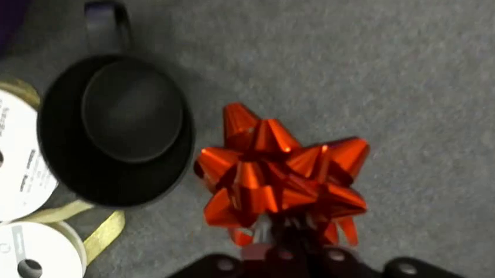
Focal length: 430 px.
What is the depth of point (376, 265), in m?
0.373
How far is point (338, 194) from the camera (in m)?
0.148
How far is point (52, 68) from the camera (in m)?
0.311
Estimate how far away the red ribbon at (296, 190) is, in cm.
15.5
